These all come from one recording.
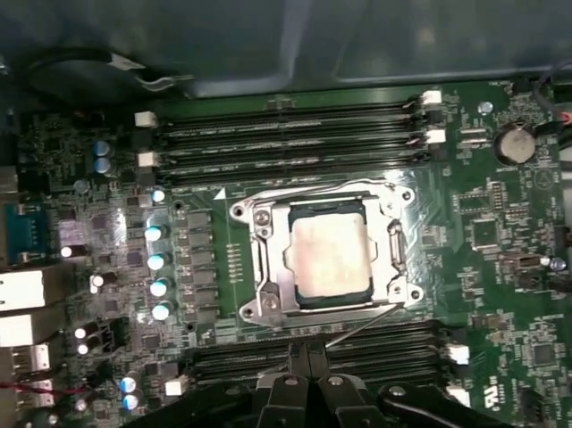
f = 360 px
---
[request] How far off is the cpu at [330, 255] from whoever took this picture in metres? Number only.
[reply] 0.191
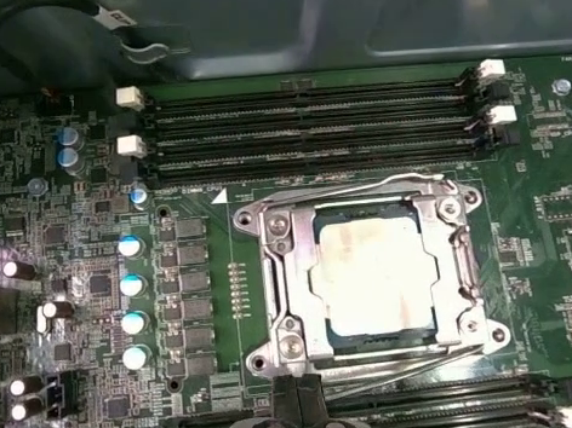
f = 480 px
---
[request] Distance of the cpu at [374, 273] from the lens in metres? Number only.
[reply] 0.187
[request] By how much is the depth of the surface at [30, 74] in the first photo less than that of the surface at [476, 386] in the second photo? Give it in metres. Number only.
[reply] 0.051
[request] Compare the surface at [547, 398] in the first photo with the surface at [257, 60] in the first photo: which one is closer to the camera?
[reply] surface at [257, 60] in the first photo
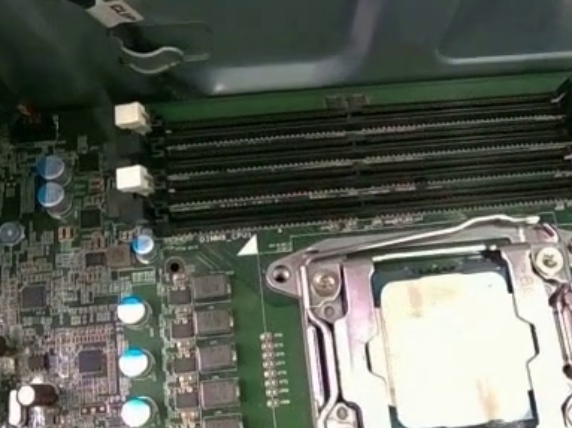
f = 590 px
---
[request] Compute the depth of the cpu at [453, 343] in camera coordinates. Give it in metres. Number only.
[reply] 0.171
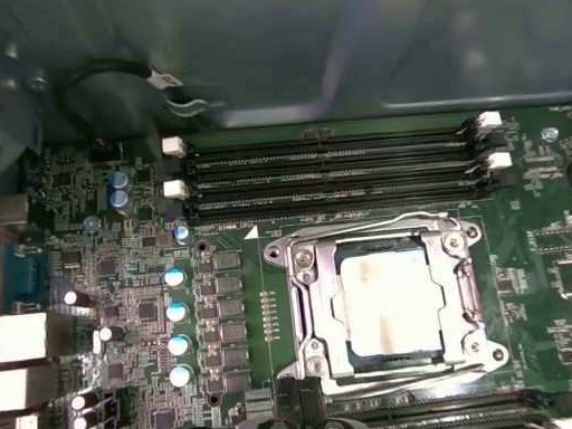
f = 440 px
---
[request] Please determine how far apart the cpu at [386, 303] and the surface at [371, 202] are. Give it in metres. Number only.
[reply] 0.049
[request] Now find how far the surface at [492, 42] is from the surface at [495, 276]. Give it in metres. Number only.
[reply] 0.104
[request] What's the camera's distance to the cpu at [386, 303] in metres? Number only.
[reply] 0.195
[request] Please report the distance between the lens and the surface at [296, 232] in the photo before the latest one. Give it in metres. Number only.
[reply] 0.188
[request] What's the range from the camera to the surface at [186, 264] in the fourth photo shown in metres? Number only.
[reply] 0.201
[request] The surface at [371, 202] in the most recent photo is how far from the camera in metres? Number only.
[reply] 0.213
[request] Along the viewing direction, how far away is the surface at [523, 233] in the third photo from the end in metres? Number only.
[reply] 0.203
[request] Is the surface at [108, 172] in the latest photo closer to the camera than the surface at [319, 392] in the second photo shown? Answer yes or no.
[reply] no
